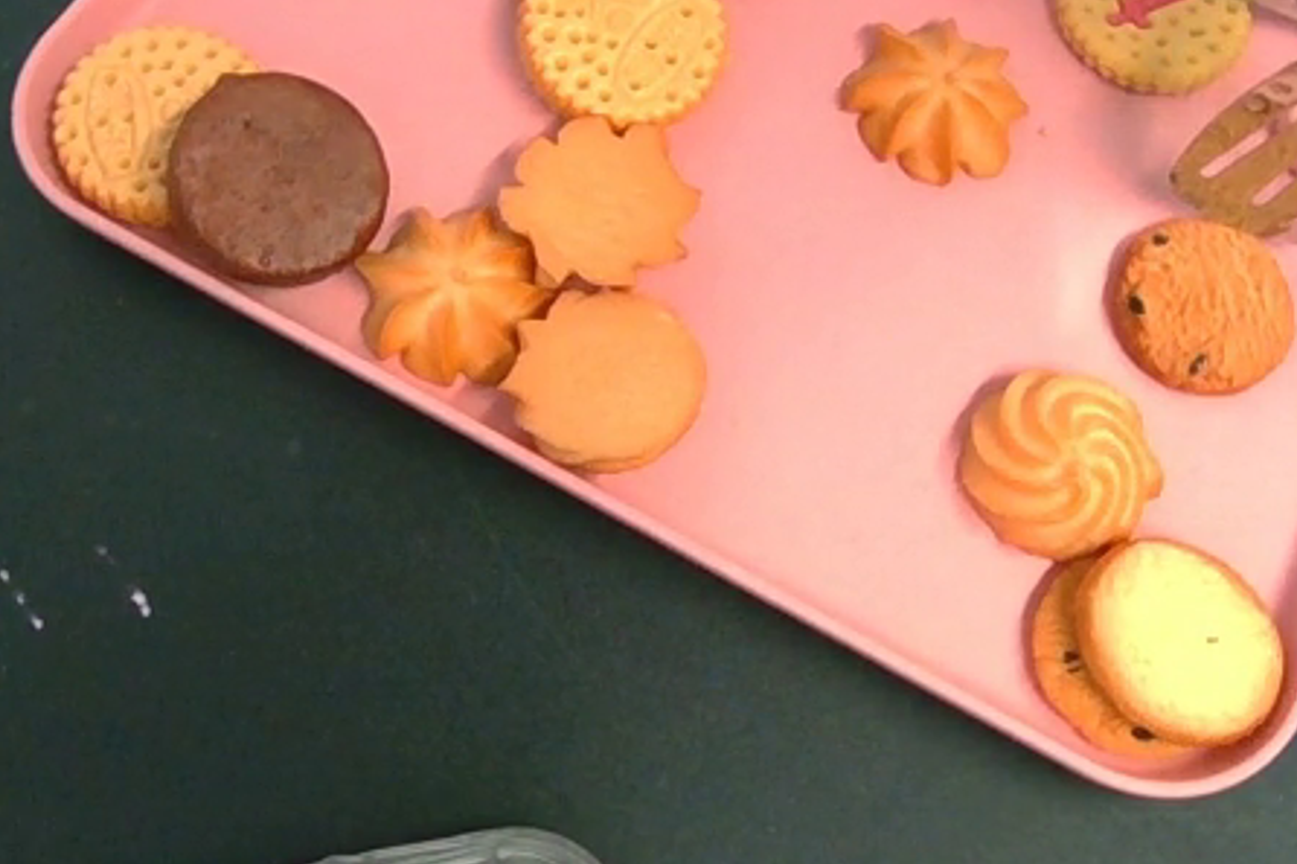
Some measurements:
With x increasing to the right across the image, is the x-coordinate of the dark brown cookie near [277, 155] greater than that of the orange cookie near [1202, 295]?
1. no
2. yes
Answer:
1.
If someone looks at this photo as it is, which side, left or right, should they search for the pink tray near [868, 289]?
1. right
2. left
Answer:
1.
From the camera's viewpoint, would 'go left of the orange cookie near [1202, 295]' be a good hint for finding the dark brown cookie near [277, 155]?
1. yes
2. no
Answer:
1.
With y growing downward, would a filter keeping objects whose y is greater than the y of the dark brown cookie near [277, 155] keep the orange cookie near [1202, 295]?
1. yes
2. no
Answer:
1.
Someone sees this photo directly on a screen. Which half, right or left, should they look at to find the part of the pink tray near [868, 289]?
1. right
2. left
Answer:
1.
